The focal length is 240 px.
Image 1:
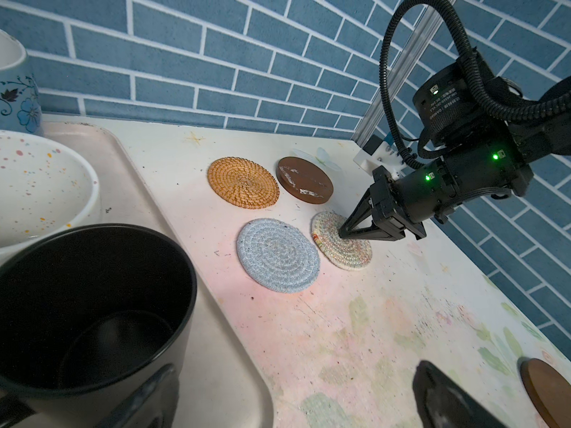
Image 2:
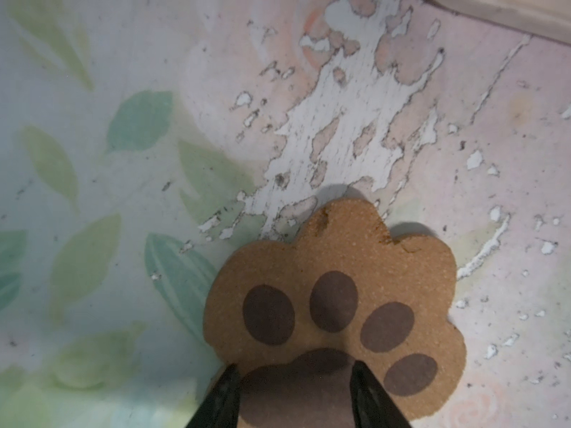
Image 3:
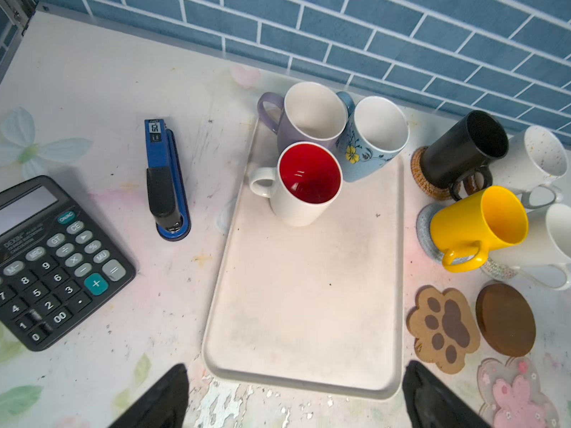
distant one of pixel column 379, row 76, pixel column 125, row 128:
pixel column 379, row 76
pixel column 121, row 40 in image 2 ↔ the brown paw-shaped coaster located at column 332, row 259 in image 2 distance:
10 cm
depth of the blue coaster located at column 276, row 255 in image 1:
29 cm
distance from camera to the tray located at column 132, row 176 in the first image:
30 cm
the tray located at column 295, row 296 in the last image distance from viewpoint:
33 cm
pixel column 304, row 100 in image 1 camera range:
56 cm
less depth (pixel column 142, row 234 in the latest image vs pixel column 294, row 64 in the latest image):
pixel column 142, row 234 in the latest image
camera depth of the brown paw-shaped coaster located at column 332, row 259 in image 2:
9 cm
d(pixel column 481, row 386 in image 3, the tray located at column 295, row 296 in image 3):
32 cm
